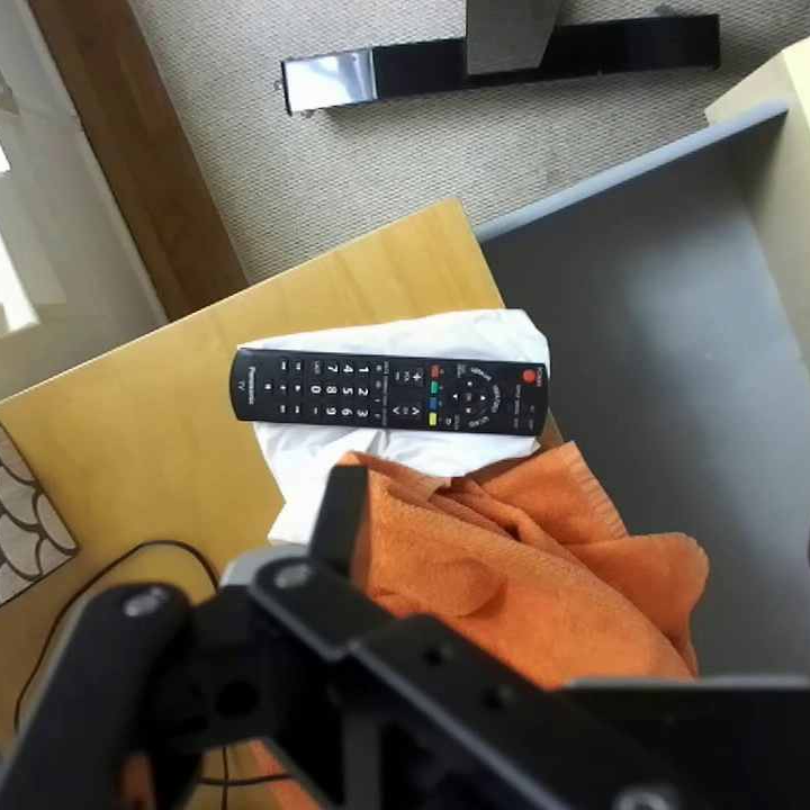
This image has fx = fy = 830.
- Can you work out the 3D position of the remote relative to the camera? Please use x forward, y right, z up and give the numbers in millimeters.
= (552, 10, 8)
